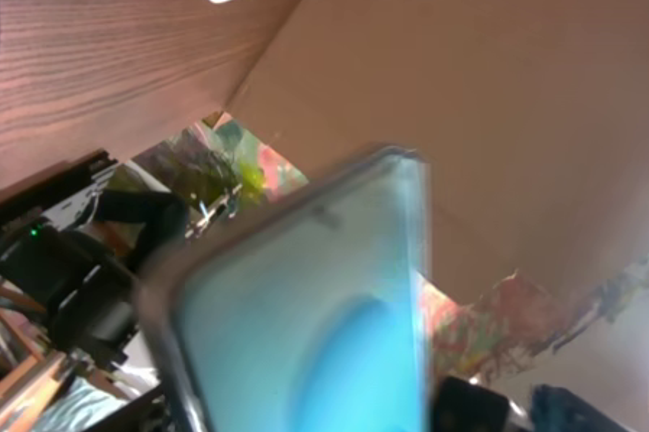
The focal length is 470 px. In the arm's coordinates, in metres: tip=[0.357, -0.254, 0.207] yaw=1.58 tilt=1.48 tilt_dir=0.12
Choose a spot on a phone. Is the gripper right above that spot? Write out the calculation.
Phone: pixel (310, 419)
Spot straight below the gripper: (287, 348)
Offset right in the image: about -0.015 m (as if seen from straight overhead; perspective puts the point's pixel right of the landing spot)
Offset up in the image: about -0.007 m
Image right, in the arm's axes = (cos(yaw), sin(yaw)) = (cos(1.58), sin(1.58)) = (-0.009, 1.000)
Image up, in the arm's axes = (-sin(yaw), cos(yaw)) = (-1.000, -0.009)
Move = offset right * image right + offset up * image up = -0.015 * (-0.009, 1.000) + (-0.007) * (-1.000, -0.009) = (0.007, -0.015) m
Target = tip + move = (0.357, -0.254) + (0.007, -0.015) = (0.364, -0.269) m
Length of the move = sqrt(0.007^2 + (-0.015)^2) = 0.017 m
Lined up (within 0.02 m)? 0.017 < 0.02, so yes
